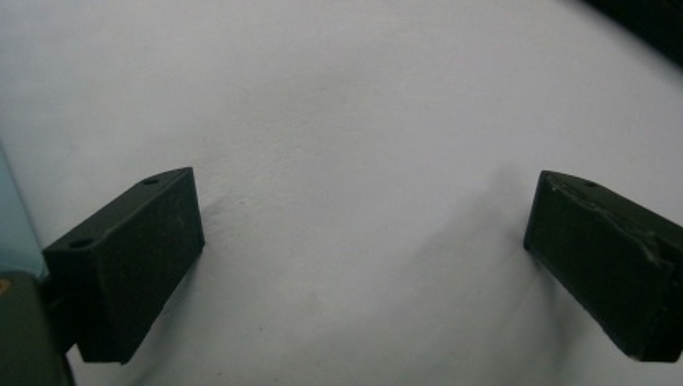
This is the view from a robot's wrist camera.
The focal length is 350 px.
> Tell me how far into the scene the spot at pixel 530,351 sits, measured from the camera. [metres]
0.088 m.
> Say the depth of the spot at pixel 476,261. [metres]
0.097 m.
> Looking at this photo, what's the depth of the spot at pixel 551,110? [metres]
0.120 m.
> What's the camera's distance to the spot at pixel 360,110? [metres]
0.117 m.
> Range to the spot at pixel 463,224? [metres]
0.102 m.
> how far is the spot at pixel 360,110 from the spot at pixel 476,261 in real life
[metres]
0.060 m.
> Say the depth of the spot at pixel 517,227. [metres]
0.102 m.
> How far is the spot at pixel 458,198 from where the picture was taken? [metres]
0.105 m.
